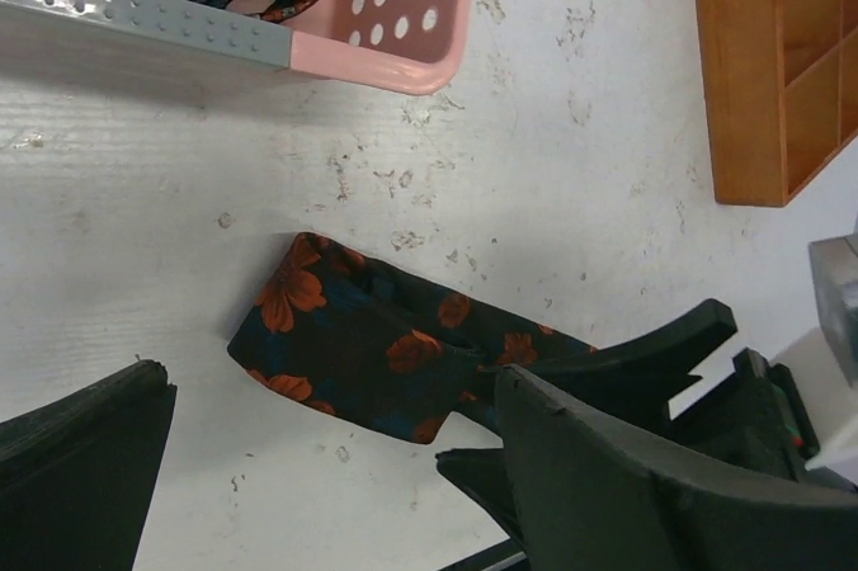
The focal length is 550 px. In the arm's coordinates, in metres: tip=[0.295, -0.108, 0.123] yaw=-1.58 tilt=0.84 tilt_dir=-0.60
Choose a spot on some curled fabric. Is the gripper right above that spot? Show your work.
Curled fabric: pixel (376, 345)
Spot straight below the gripper: (202, 300)
Gap right in the picture: about 0.055 m
Gap up in the picture: about -0.014 m
Picture right, in the arm's axes = (cos(yaw), sin(yaw)) = (cos(-1.58), sin(-1.58)) = (-0.009, -1.000)
Picture up, in the arm's axes = (-sin(yaw), cos(yaw)) = (1.000, -0.009)
Move = gap right * picture right + gap up * picture up = 0.055 * (-0.009, -1.000) + (-0.014) * (1.000, -0.009) = (-0.014, -0.055) m
Target = tip + move = (0.295, -0.108) + (-0.014, -0.055) = (0.281, -0.163) m
Distance to move = sqrt((-0.014)^2 + (-0.055)^2) = 0.057 m
Lined up (within 0.02 m)? 0.057 >= 0.02, so no
